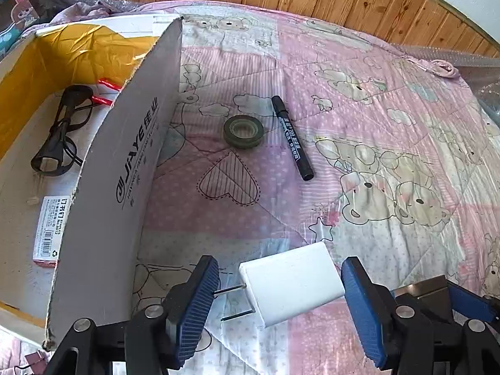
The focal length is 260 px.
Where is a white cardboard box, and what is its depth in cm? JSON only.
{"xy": [120, 170], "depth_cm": 14.7}
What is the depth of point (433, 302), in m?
0.15
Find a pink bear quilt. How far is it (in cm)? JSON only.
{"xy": [364, 98], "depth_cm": 41.5}
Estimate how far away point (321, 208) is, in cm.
26.8
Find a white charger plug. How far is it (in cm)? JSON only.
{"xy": [292, 288], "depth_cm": 10.6}
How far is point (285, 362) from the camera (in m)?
0.18
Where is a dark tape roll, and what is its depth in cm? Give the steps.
Pixel: (244, 131)
Opposite edges: (222, 131), (264, 131)
Size in pixels = 264 - 222 = 42 px
Actual size ≈ 4.9 cm
Depth = focal length · actual size / size in pixels = 260 · 4.9 / 42 = 30.3 cm
